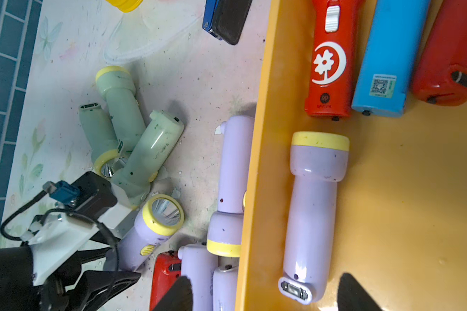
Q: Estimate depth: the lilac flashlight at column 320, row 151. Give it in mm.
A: 176 millimetres
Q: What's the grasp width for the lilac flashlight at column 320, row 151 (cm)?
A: 3.5 centimetres
